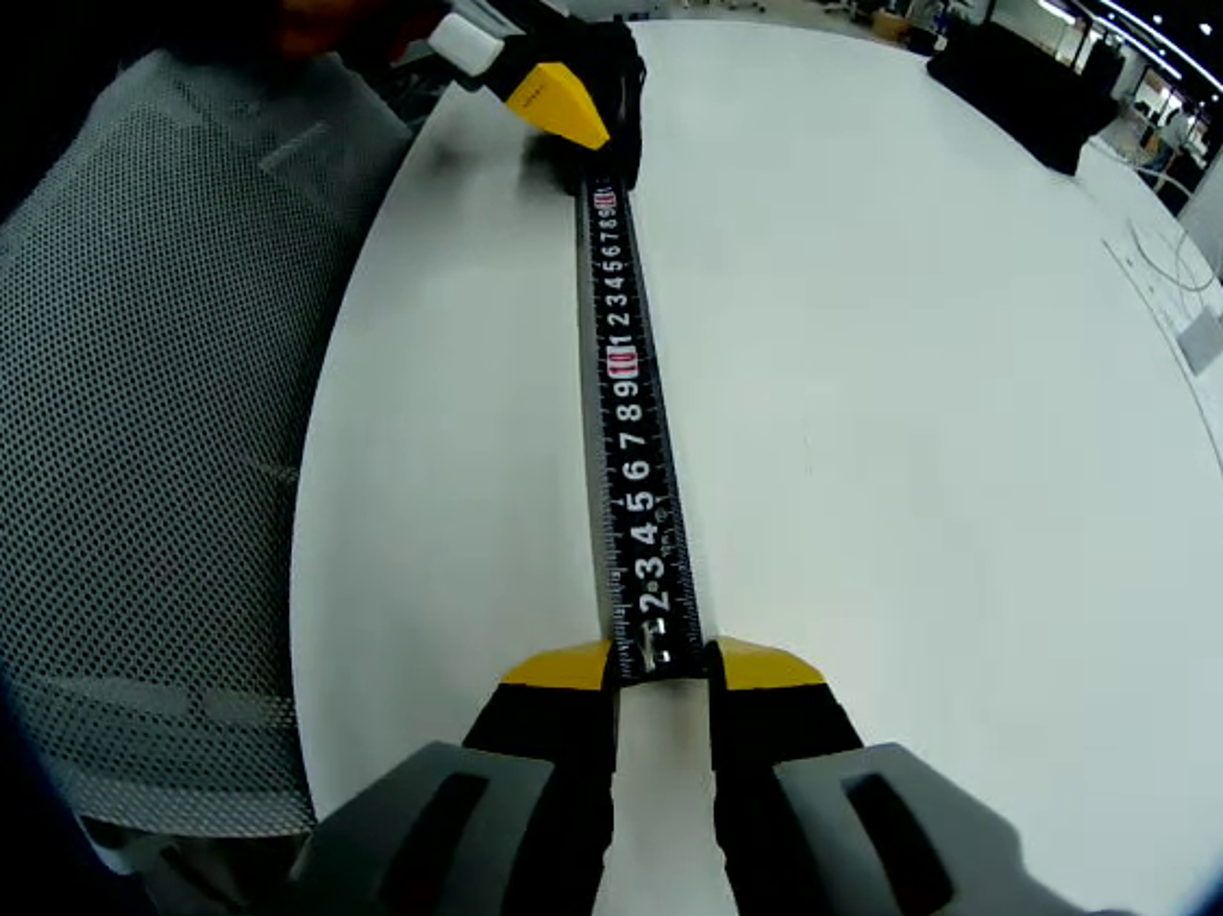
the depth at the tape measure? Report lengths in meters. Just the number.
0.128
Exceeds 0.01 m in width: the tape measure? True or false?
True.
